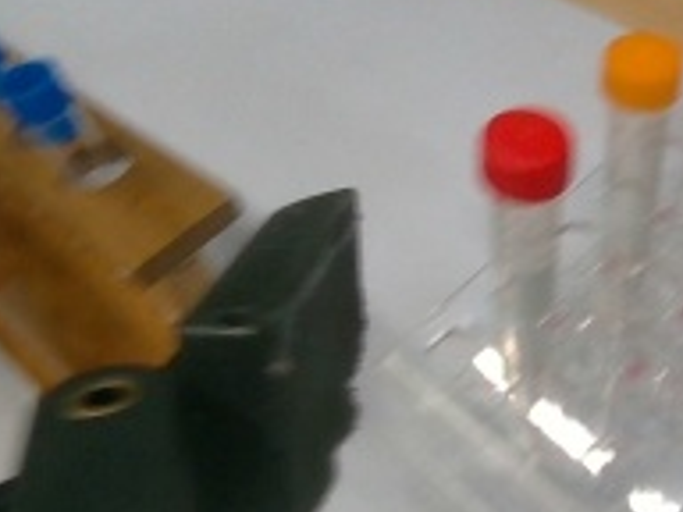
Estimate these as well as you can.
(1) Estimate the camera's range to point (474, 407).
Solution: 186 mm.
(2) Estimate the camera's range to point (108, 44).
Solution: 457 mm.
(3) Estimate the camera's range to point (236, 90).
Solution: 408 mm.
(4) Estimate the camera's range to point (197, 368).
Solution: 72 mm.
